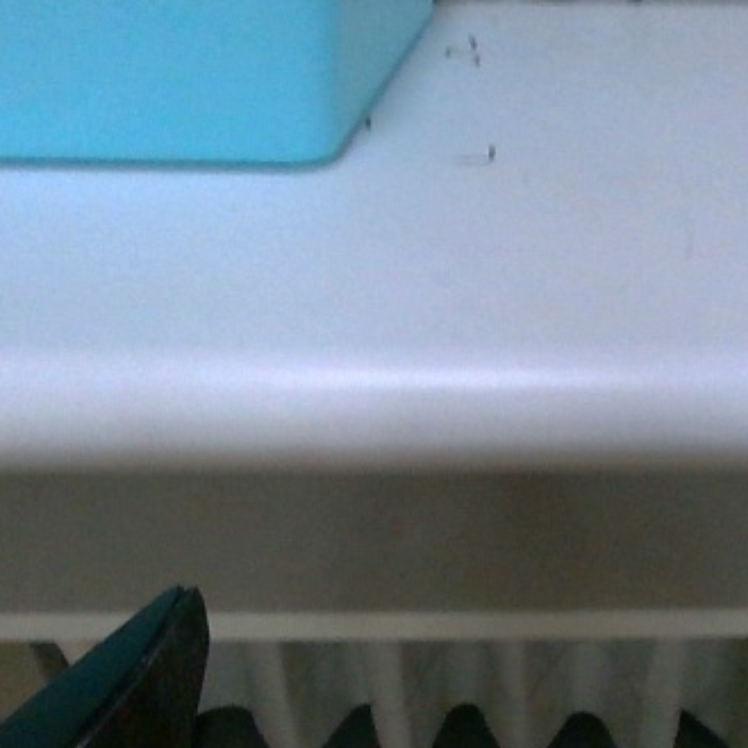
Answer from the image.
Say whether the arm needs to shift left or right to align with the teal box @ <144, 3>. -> left
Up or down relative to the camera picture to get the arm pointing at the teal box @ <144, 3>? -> up
